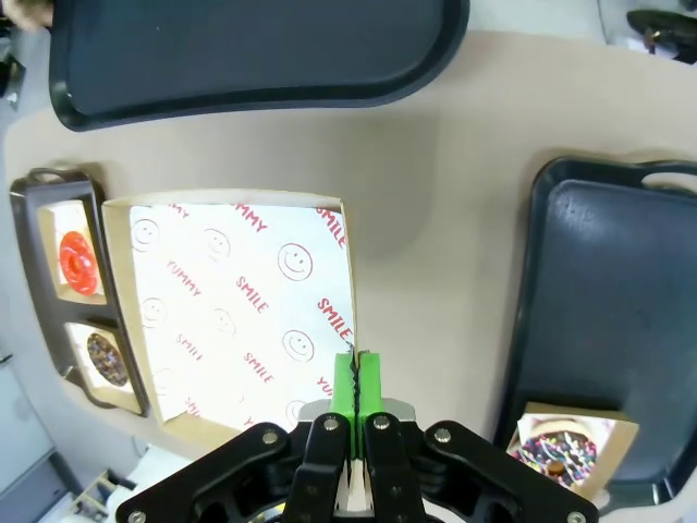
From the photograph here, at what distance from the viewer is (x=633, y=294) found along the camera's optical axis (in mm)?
294

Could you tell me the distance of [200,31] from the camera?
1.053ft

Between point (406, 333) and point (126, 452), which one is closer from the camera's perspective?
point (406, 333)

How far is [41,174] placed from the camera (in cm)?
46.5

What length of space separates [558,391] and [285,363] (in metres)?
0.305

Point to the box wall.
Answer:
[125, 286]

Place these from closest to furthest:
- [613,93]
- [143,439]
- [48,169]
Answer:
[613,93], [48,169], [143,439]

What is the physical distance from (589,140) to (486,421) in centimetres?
29.5

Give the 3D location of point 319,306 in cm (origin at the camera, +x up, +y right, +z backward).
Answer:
(-1.4, -1.4, -15.7)

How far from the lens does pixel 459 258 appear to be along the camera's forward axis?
1.108 ft

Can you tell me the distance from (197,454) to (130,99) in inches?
21.08

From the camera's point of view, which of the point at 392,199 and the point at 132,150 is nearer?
the point at 392,199

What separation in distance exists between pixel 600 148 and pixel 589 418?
0.816 ft

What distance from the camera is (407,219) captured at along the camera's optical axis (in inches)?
13.29

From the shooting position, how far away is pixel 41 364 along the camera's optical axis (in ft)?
7.449

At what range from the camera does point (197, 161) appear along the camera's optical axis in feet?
1.250

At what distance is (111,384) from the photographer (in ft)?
1.733

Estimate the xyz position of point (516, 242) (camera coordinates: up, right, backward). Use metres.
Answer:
(0.024, 0.139, -0.318)
